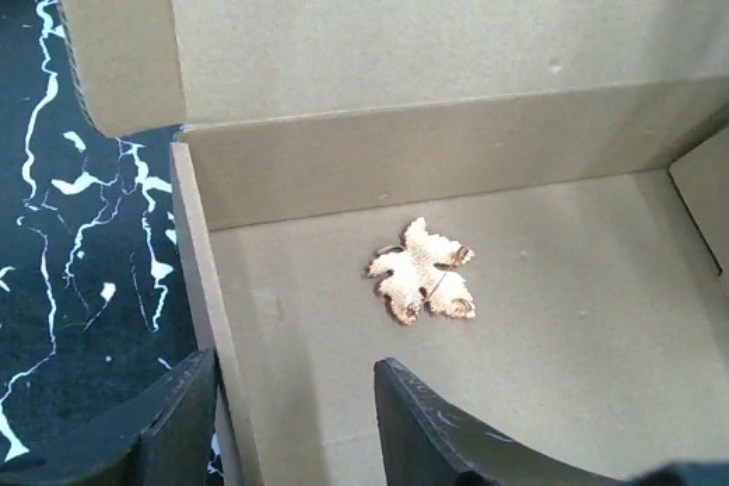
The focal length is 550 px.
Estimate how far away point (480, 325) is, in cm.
22.0
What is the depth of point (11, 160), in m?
0.215
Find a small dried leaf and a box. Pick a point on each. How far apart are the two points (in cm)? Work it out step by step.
Small dried leaf: pixel (417, 273), depth ≈ 21.9 cm
Box: pixel (514, 102), depth ≈ 19.1 cm
Gap in the image plane ≈ 6.6 cm
Depth gap = 21.9 - 19.1 = 2.8 cm
Straight-line distance = √(gap in the image plane² + depth gap²) = √(6.6² + 2.8²) = 7.2 cm
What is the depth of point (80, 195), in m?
0.215
